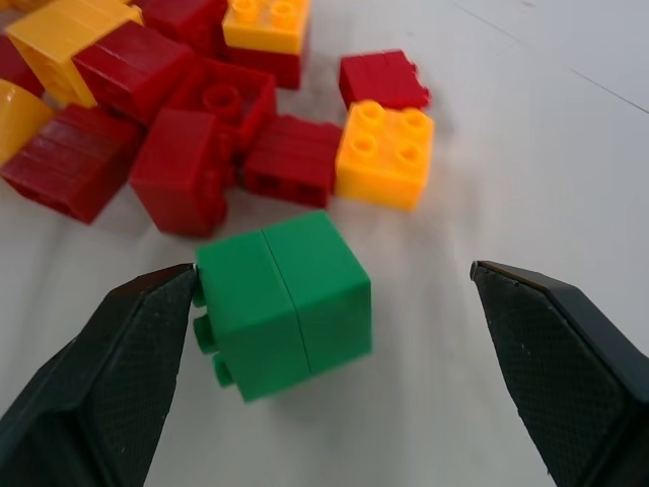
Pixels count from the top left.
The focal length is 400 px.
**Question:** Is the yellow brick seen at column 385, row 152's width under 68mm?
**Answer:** Yes.

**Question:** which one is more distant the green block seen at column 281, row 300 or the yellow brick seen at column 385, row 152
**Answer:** Looks like the yellow brick.

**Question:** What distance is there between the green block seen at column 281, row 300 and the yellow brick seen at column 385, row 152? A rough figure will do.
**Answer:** They're about 3in apart.

